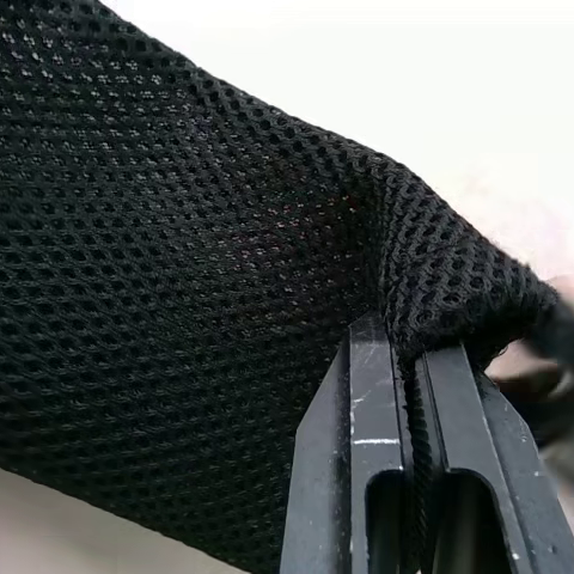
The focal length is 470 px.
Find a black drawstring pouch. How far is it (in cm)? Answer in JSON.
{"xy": [178, 300], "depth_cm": 9.2}
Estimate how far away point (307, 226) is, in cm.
10.1
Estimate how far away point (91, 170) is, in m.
0.093
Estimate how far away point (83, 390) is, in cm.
8.3
